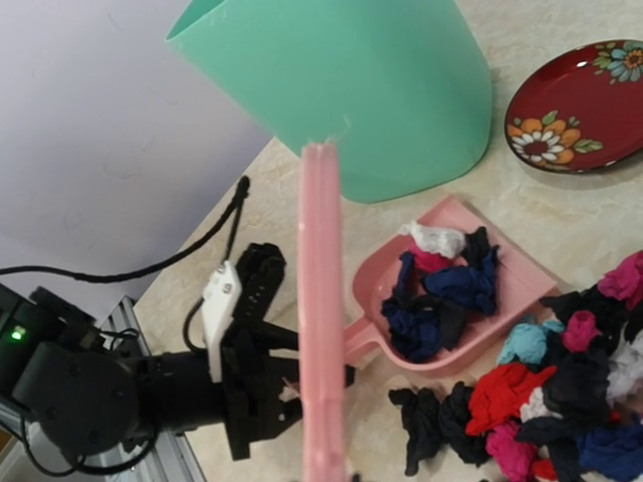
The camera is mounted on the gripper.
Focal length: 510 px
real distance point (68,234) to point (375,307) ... 54.6 cm
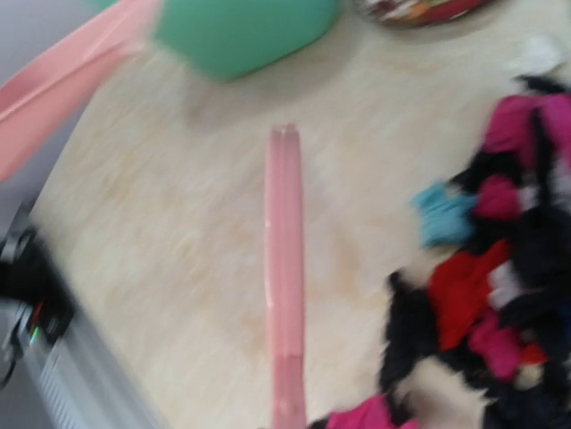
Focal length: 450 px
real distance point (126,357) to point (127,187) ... 20.4 cm
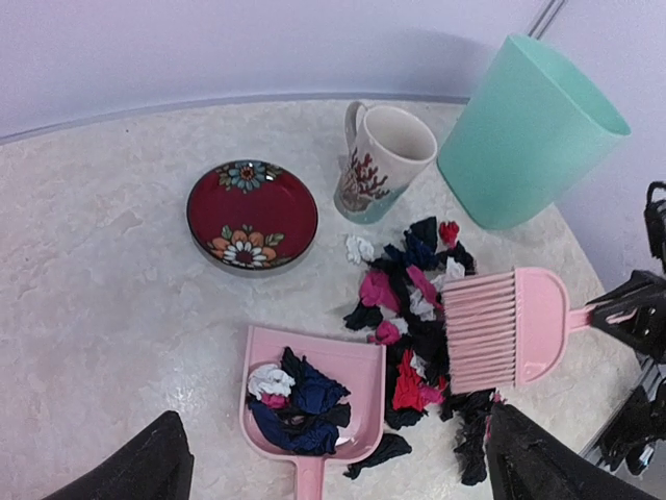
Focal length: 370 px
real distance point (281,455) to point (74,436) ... 20.7 cm
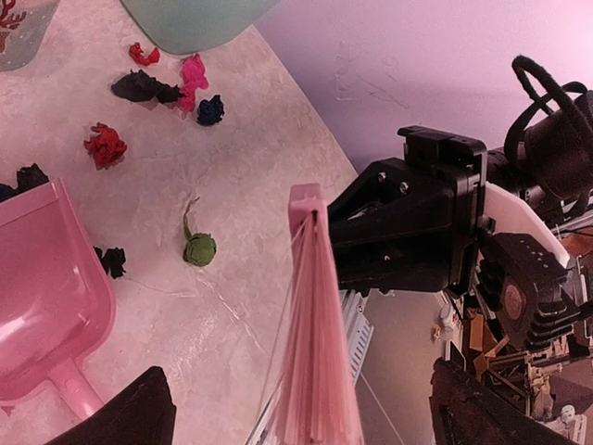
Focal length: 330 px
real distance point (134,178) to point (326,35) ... 50.3 cm
